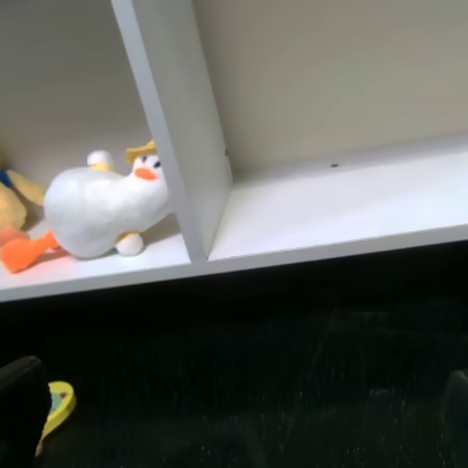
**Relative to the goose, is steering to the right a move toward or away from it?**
away from

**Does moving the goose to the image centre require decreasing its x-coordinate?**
no

